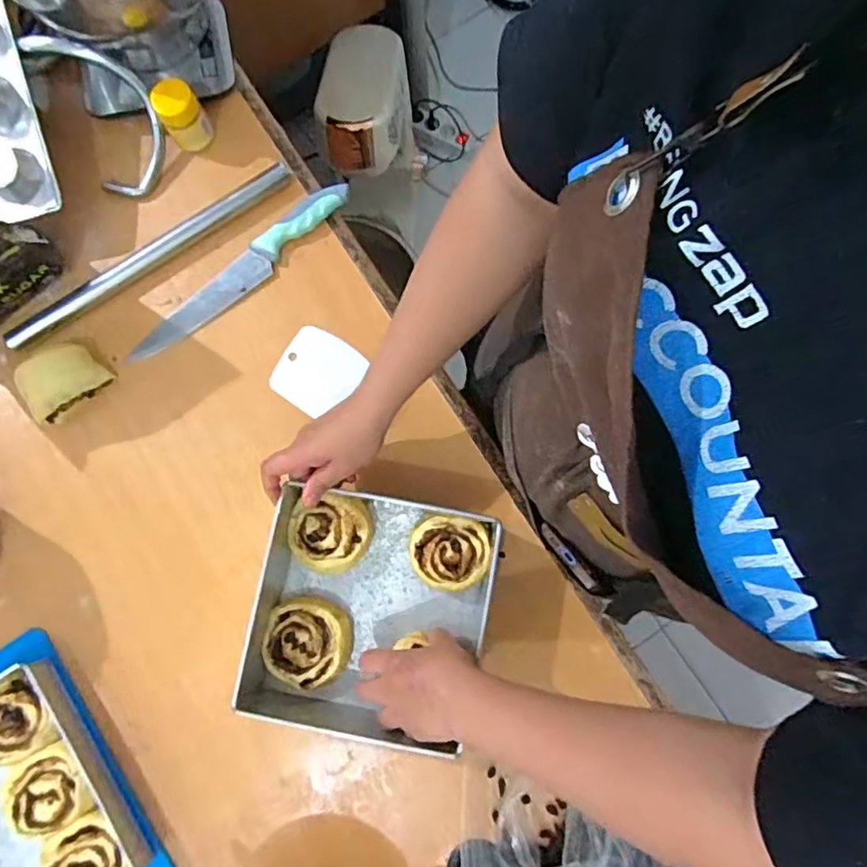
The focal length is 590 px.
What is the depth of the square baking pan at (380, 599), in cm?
56.0
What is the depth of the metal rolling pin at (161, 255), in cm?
64.1
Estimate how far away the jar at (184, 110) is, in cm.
64.7
